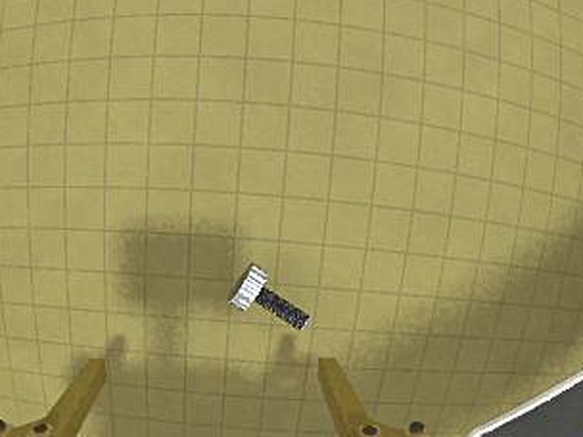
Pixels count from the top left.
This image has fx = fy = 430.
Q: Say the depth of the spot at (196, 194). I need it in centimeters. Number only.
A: 21.8
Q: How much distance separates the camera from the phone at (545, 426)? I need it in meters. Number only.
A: 0.251
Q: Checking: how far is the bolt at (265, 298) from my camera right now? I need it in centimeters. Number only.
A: 21.2
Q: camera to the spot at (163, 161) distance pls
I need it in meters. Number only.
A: 0.214
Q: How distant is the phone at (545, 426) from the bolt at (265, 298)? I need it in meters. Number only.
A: 0.228
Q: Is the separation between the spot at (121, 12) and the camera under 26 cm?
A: yes
